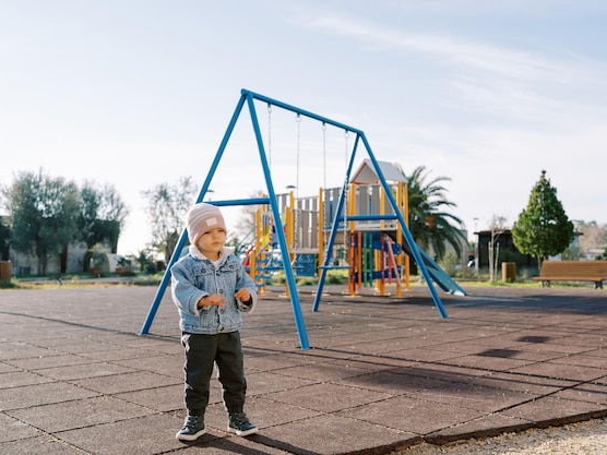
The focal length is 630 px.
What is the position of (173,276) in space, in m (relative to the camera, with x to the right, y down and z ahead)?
(-0.72, 0.27, 3.47)

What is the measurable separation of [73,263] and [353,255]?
3678cm

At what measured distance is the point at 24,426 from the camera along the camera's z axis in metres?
3.47

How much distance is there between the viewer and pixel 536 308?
1136 centimetres

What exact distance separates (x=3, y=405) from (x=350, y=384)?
232 cm

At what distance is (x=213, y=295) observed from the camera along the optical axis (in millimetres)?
3285

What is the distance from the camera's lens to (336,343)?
6871 mm

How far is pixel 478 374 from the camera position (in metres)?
4.91

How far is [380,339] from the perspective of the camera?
23.4 feet

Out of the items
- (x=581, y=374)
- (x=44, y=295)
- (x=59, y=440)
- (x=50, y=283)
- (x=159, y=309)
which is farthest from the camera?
(x=50, y=283)

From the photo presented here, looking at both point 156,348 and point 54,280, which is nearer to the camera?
point 156,348

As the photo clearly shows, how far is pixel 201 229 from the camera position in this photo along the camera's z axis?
3.46 meters

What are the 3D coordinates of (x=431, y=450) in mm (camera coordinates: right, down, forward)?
(644, 1119, 3133)

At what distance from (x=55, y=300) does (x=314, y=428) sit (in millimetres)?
12158

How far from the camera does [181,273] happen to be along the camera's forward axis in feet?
11.3

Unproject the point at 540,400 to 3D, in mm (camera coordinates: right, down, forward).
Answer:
(1529, 1118, 4009)

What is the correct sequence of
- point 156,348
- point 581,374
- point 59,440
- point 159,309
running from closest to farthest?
1. point 59,440
2. point 581,374
3. point 156,348
4. point 159,309

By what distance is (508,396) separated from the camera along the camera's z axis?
414 cm

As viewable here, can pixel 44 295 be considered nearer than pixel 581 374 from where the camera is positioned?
No

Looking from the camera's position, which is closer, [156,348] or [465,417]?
[465,417]

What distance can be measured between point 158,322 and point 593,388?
20.7 ft

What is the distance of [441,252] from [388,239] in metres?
15.3

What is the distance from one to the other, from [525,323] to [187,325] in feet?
21.7
